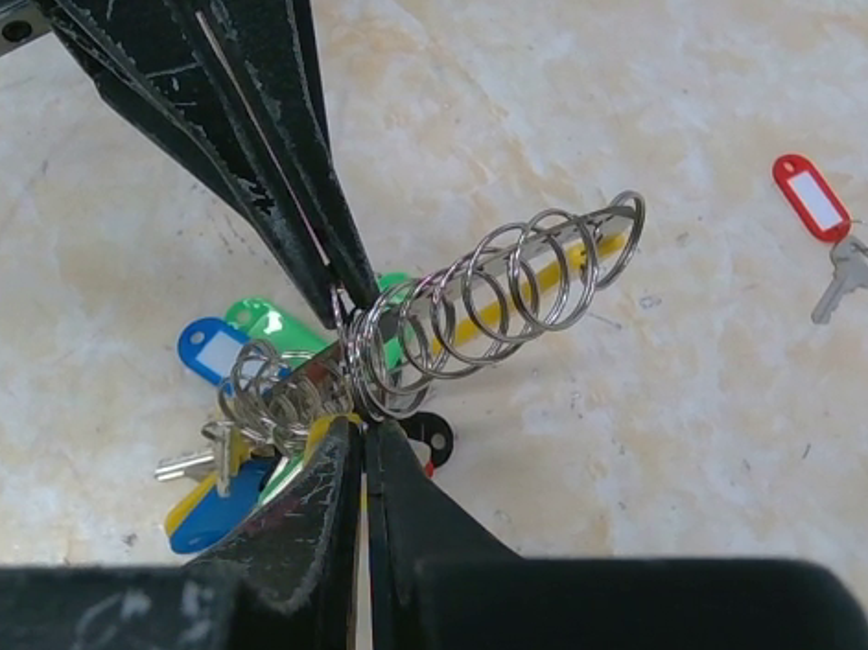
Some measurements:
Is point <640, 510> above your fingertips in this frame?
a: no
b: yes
a
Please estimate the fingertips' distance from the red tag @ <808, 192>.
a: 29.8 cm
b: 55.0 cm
a
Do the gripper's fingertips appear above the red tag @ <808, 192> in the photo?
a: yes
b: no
b
